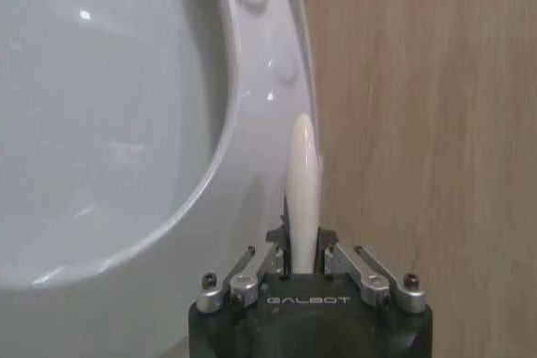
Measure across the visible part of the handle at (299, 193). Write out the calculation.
Physical span ≈ 2.0 cm
Edges: (286, 193), (320, 193)
Span in pixels = 320 - 286 = 34 px
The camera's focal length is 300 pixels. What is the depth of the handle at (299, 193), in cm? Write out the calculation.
Depth = focal length * physical span / span in pixels = 300 * 2.0 / 34 = 17.6 cm
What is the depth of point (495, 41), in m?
0.40
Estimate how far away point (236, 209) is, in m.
0.23
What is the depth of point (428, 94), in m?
0.46
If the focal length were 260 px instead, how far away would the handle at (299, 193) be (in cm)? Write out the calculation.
Depth = focal length * physical span / span in pixels = 260 * 2.0 / 34 = 15.3 cm
